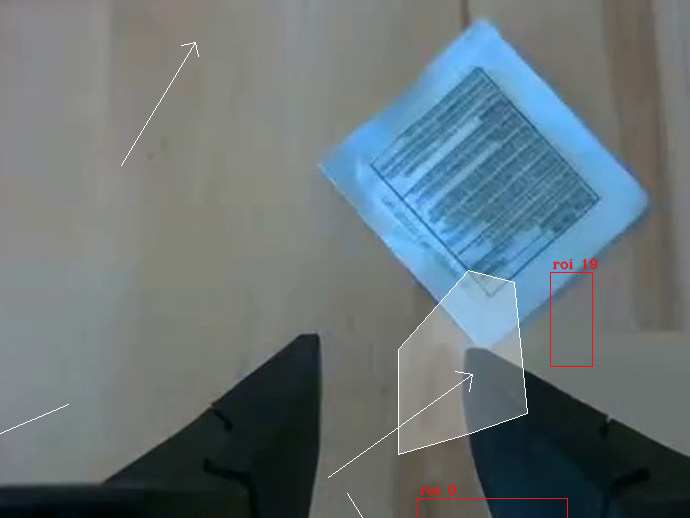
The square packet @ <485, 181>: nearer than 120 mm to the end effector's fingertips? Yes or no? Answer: yes
